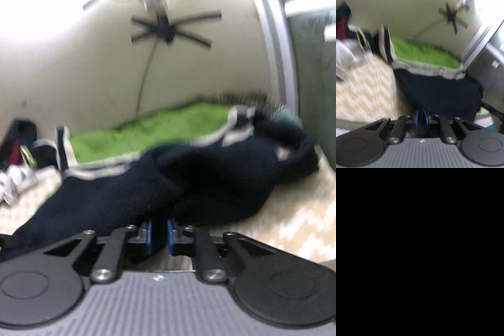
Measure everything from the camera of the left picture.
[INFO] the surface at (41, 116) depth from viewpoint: 544 millimeters
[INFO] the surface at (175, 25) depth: 395 millimeters
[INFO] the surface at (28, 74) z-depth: 464 millimeters
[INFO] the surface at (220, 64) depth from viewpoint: 443 millimeters
